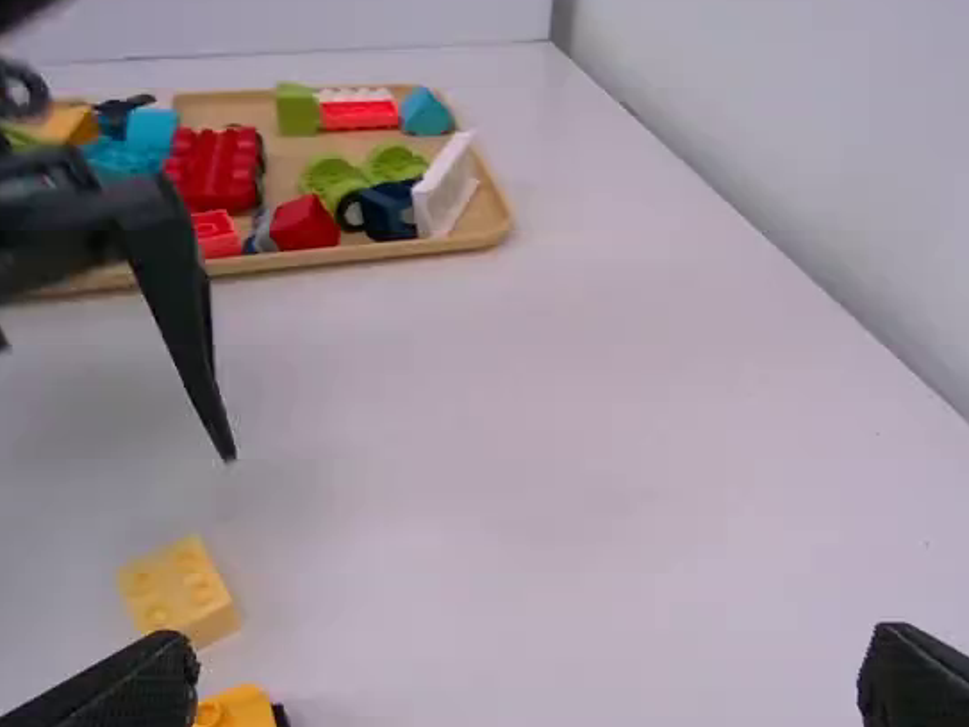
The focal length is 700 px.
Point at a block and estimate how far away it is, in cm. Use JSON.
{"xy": [172, 588], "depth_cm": 25.7}
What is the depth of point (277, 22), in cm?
69.2
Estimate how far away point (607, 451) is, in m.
0.352
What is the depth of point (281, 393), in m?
0.364
